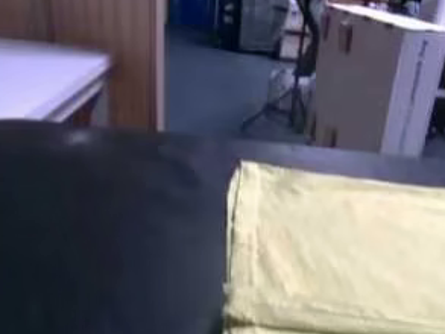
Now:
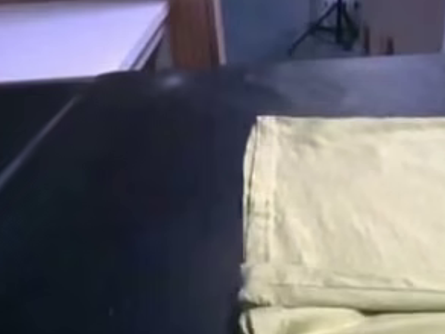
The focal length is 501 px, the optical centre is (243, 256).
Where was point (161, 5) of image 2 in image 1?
[99, 62]
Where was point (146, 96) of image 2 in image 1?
[46, 148]
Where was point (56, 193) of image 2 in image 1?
out of view
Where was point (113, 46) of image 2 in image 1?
[33, 91]
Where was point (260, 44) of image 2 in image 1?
[215, 115]
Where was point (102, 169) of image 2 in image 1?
out of view
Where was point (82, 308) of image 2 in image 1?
out of view
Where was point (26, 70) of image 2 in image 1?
out of view
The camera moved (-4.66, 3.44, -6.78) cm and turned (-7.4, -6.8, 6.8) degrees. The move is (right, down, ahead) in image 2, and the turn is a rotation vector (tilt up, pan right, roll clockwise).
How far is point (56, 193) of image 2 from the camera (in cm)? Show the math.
Same point in image 1: out of view, so can't triangulate
Depth ~ 42.2 cm
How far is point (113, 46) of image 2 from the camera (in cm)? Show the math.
Same point in image 1: (33, 91)
Lens distortion: small
Without the rotation = (33, 91) rotated by (7.4, 6.8, -6.8) degrees = (70, 48)
Disparity in x = 70 - 113 = -43 px
Pixels from centre = 70 - 243 = -173 px
Depth = (focal length * move right - pixels from centre * move ahead) / disparity = (501 * (-4.66) - (-173) * (-6.78)) / (-43) = (-2334.66 - 1172.94) / (-43) = -3507.6 / (-43) = 81.6 cm
